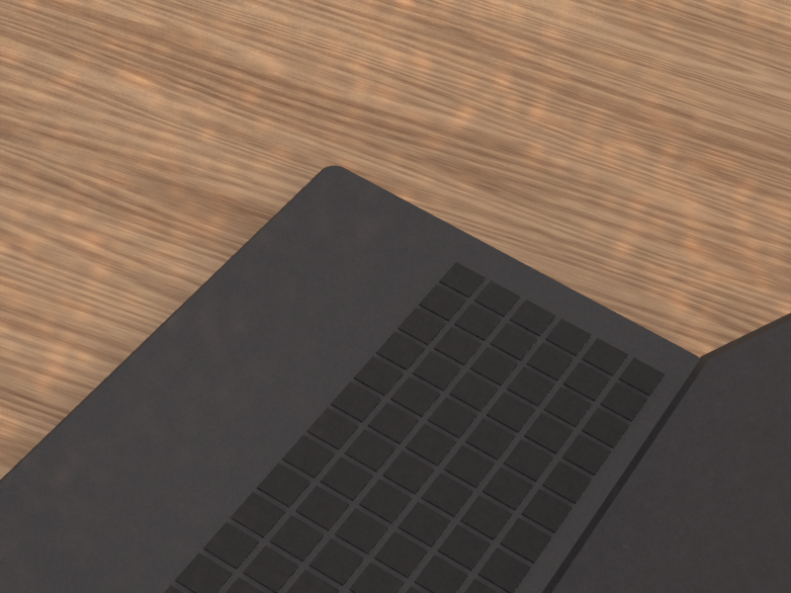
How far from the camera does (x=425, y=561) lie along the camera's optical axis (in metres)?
0.72

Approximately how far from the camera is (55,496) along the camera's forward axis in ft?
2.34

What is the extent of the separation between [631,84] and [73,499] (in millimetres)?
418

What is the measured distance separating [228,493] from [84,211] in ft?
0.60

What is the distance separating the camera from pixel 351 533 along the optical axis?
72.4 cm

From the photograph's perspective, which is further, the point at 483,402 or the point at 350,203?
the point at 350,203

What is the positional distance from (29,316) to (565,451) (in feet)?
0.80

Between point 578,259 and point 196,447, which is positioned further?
point 578,259

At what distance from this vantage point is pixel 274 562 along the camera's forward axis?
0.71m

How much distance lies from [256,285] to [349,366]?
2.41 inches

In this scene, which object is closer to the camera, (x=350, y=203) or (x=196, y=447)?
(x=196, y=447)

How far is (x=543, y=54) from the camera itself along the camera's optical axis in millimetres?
984

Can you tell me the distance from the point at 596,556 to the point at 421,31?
1.234 ft

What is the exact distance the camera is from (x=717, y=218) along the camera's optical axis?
0.91 m

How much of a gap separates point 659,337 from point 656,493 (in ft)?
0.42

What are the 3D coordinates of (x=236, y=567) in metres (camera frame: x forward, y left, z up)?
(0.704, 0.062, -0.107)

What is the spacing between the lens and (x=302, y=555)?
2.337ft

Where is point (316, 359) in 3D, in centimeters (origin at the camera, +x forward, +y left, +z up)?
(78.7, 3.5, -2.8)

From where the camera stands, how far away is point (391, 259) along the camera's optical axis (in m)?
0.84

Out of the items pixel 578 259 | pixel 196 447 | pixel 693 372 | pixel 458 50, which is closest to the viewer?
pixel 196 447

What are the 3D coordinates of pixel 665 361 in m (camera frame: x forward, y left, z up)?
(0.820, -0.124, -0.030)

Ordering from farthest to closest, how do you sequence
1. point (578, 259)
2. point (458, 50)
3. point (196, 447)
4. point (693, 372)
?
point (458, 50) → point (578, 259) → point (693, 372) → point (196, 447)

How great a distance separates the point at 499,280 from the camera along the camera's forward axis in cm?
84.0
